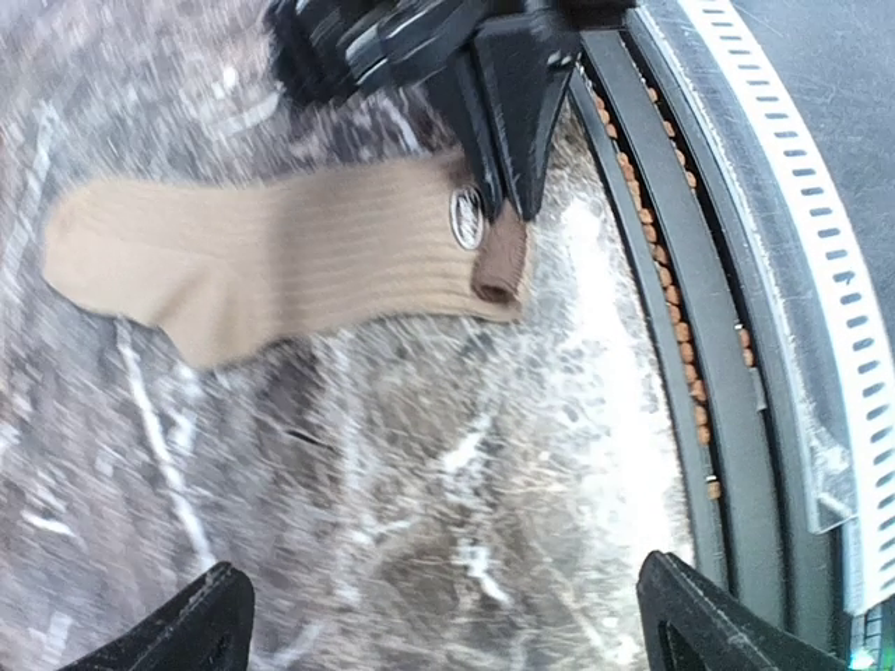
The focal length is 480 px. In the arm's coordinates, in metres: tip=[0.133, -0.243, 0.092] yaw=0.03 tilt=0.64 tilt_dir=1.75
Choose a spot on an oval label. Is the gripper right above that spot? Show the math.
Oval label: at (467, 217)
Going straight down, the gripper lands at: (470, 525)
Gap right in the picture ≈ 0.003 m
Gap up in the picture ≈ 0.121 m
Picture right, in the arm's axes = (cos(yaw), sin(yaw)) = (cos(0.03), sin(0.03)) = (1.000, 0.030)
Picture up, in the arm's axes = (-sin(yaw), cos(yaw)) = (-0.030, 1.000)
Move = gap right * picture right + gap up * picture up = 0.003 * (1.000, 0.030) + 0.121 * (-0.030, 1.000) = (-0.001, 0.121) m
Goal = tip + move = (0.133, -0.243) + (-0.001, 0.121) = (0.132, -0.122) m
Length of the move = sqrt((-0.001)^2 + 0.121^2) = 0.121 m
Lined up (within 0.02 m)? 0.121 >= 0.02, so no
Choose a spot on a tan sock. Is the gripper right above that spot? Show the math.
Tan sock: at (238, 271)
Going straight down, the gripper lands at: (470, 525)
Gap right in the picture ≈ -0.101 m
Gap up in the picture ≈ 0.106 m
Picture right, in the arm's axes = (cos(yaw), sin(yaw)) = (cos(0.03), sin(0.03)) = (1.000, 0.030)
Picture up, in the arm's axes = (-sin(yaw), cos(yaw)) = (-0.030, 1.000)
Move = gap right * picture right + gap up * picture up = -0.101 * (1.000, 0.030) + 0.106 * (-0.030, 1.000) = (-0.104, 0.103) m
Goal = tip + move = (0.133, -0.243) + (-0.104, 0.103) = (0.029, -0.140) m
Length of the move = sqrt((-0.104)^2 + 0.103^2) = 0.146 m
Lined up (within 0.02 m)? 0.146 >= 0.02, so no
